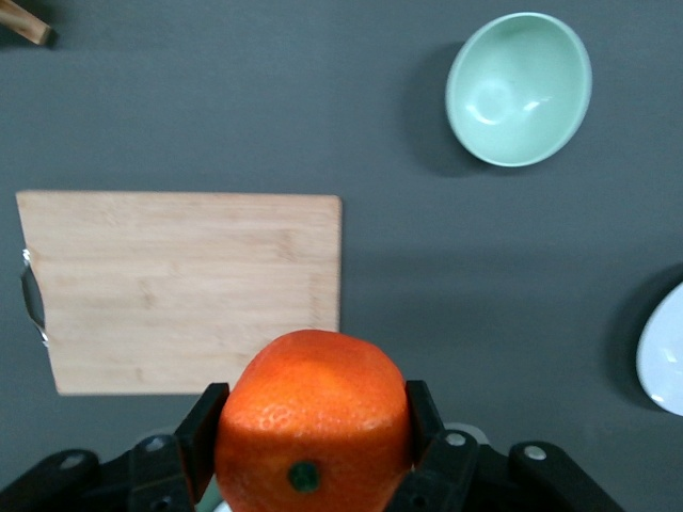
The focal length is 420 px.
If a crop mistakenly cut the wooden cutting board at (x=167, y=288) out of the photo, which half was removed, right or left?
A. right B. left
B
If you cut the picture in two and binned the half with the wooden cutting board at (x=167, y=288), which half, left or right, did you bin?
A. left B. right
A
